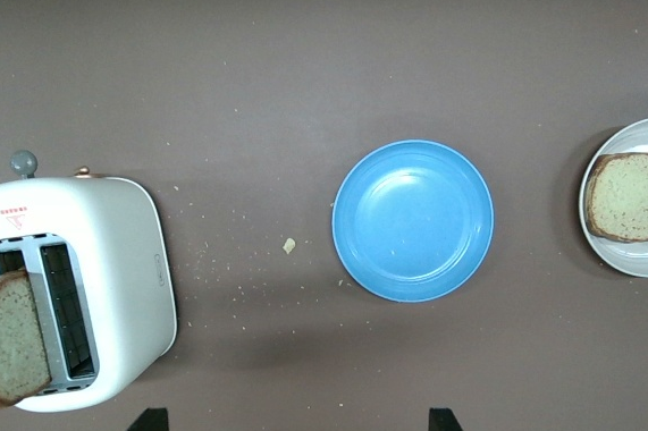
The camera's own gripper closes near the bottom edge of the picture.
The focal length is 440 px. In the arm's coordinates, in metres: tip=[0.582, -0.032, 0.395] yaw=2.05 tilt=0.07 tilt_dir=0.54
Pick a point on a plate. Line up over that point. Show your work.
Plate: at (413, 206)
Where the gripper would land: (319, 251)
Gap right in the image ≈ 0.119 m
Gap up in the image ≈ 0.053 m
Image right, in the arm's axes = (cos(yaw), sin(yaw)) = (cos(2.05), sin(2.05)) = (-0.461, 0.887)
Image up, in the arm's axes = (-sin(yaw), cos(yaw)) = (-0.887, -0.461)
Move = gap right × image right + gap up × image up = 0.119 × (-0.461, 0.887) + 0.053 × (-0.887, -0.461) = (-0.102, 0.081) m
Goal = tip + move = (0.582, -0.032) + (-0.102, 0.081) = (0.480, 0.049) m
Distance to move = √((-0.102)² + 0.081²) = 0.130 m
Lined up before moving (within 0.02 m)? 0.130 ≥ 0.02, so no
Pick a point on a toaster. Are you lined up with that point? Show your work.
Toaster: at (83, 231)
Where the gripper would land: (319, 251)
Gap right in the image ≈ -0.209 m
Gap up in the image ≈ 0.048 m
Image right, in the arm's axes = (cos(yaw), sin(yaw)) = (cos(2.05), sin(2.05)) = (-0.461, 0.887)
Image up, in the arm's axes = (-sin(yaw), cos(yaw)) = (-0.887, -0.461)
Move = gap right × image right + gap up × image up = -0.209 × (-0.461, 0.887) + 0.048 × (-0.887, -0.461) = (0.054, -0.208) m
Goal = tip + move = (0.582, -0.032) + (0.054, -0.208) = (0.636, -0.240) m
Distance to move = √(0.054² + (-0.208)²) = 0.215 m
Lined up (within 0.02 m)? 0.215 ≥ 0.02, so no
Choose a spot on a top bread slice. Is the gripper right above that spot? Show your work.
Top bread slice: at (5, 370)
Where the gripper would land: (319, 251)
Gap right in the image ≈ -0.258 m
Gap up in the image ≈ -0.060 m
Image right, in the arm's axes = (cos(yaw), sin(yaw)) = (cos(2.05), sin(2.05)) = (-0.461, 0.887)
Image up, in the arm's axes = (-sin(yaw), cos(yaw)) = (-0.887, -0.461)
Move = gap right × image right + gap up × image up = -0.258 × (-0.461, 0.887) + (-0.060) × (-0.887, -0.461) = (0.172, -0.201) m
Goal = tip + move = (0.582, -0.032) + (0.172, -0.201) = (0.754, -0.233) m
Distance to move = √(0.172² + (-0.201)²) = 0.265 m
Lined up (within 0.02 m)? 0.265 ≥ 0.02, so no
